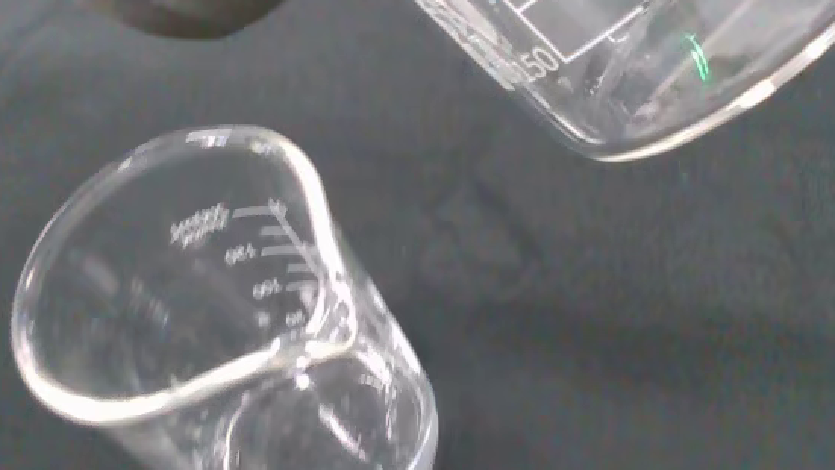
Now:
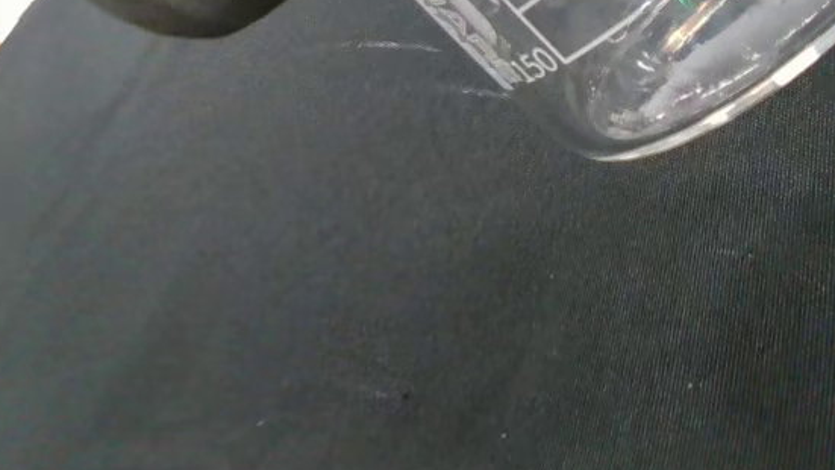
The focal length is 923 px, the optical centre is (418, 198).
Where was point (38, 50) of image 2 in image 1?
out of view
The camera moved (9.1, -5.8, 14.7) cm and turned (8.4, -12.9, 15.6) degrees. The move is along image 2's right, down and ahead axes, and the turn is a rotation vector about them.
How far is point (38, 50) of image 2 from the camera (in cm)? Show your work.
Same point in image 1: out of view, so can't triangulate
Estimated depth ≈ 55.3 cm
